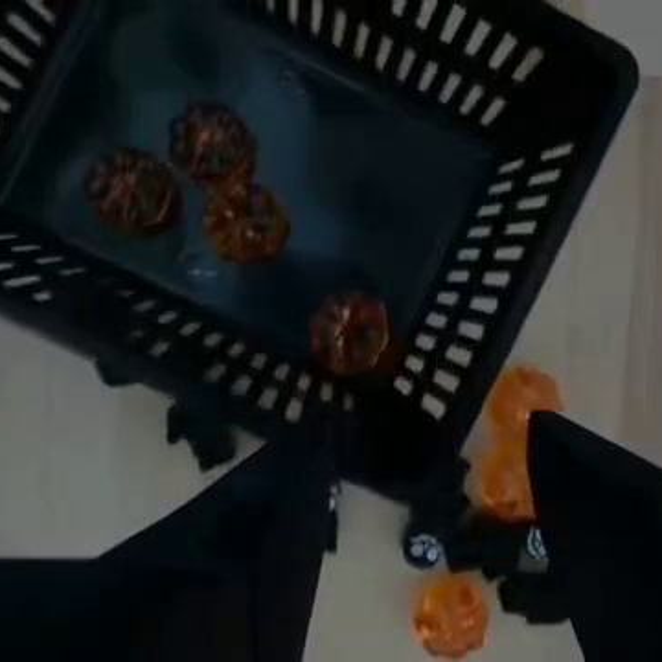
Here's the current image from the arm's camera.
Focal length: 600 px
[request] Quick one: lateral offset from the jaws to the basket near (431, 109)? I need it in inches.
[reply] 0.3 to the right
[request] Tell me the along-axis distance from the gripper's tips to the basket. I need it in inches. Leave out the unit.
[reply] 3.6
[request] Along the approach axis only, how far from the fingertips to the orange bead near (451, 605)? I need it in inches. Leave out the unit.
[reply] 1.8
